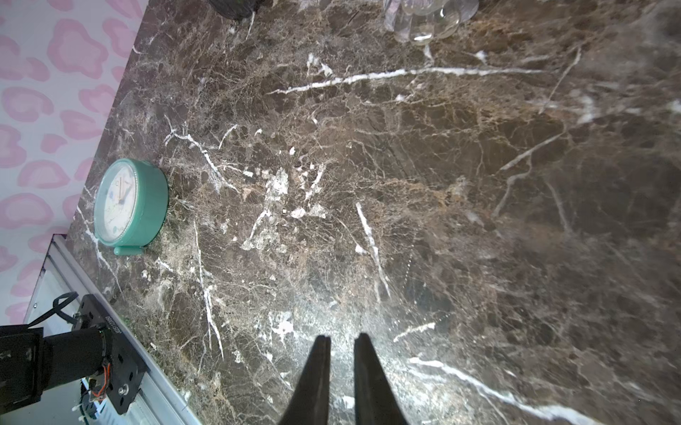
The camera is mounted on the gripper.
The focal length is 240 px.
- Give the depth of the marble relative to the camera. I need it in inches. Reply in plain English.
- Depth: 8.0 inches.
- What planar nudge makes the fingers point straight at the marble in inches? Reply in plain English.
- 3.3 inches right and 0.3 inches up.
